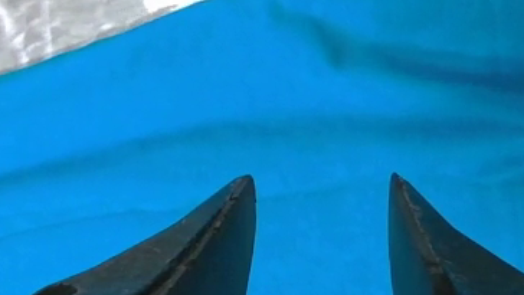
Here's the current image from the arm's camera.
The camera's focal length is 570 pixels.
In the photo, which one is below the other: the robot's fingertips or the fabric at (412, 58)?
the robot's fingertips

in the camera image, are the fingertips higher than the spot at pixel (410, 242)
yes

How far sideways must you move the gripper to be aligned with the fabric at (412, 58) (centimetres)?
right 3.2 cm

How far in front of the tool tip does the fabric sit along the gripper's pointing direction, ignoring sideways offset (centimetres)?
roughly 7.2 cm

